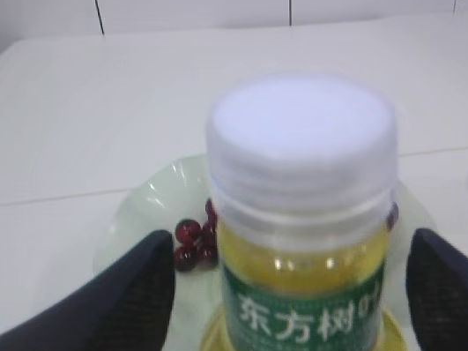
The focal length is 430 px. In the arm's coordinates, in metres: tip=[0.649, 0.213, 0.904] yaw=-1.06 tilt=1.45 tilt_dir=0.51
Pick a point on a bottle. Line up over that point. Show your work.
Bottle: at (302, 156)
Going straight down, the gripper lands at: (290, 259)
Error right in the image ≈ 0.002 m
Error up in the image ≈ -0.024 m, after correcting for the viewing angle (in raw pixels, the point is above the landing spot)
Image right, in the arm's axes = (cos(yaw), sin(yaw)) = (cos(-1.06), sin(-1.06)) = (0.489, -0.872)
Image up, in the arm's axes = (-sin(yaw), cos(yaw)) = (0.872, 0.489)
Move = error right × image right + error up × image up = 0.002 × (0.489, -0.872) + (-0.024) × (0.872, 0.489) = (-0.020, -0.013) m
Target = tip + move = (0.649, 0.213) + (-0.020, -0.013) = (0.629, 0.200) m
Distance to move = √((-0.020)² + (-0.013)²) = 0.024 m
Already lined up (within 0.02 m)? 0.024 ≥ 0.02, so no
